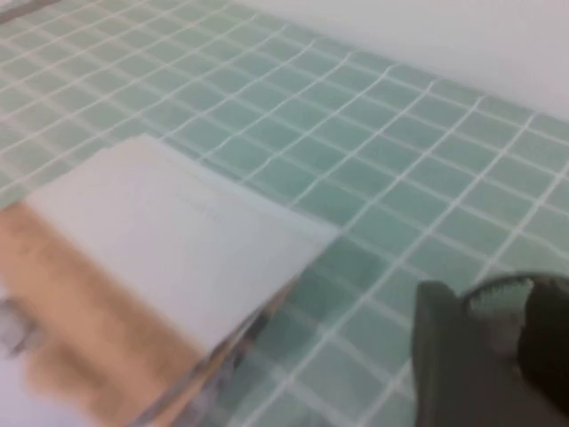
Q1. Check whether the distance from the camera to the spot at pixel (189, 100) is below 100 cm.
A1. yes

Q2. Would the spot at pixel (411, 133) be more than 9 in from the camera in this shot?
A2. yes

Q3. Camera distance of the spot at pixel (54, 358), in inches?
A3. ~12.7 in

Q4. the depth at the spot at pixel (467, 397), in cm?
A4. ~7.0 cm

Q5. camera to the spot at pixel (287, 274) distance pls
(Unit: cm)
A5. ~37.0 cm

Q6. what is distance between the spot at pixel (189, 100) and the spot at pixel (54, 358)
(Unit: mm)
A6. ~289 mm

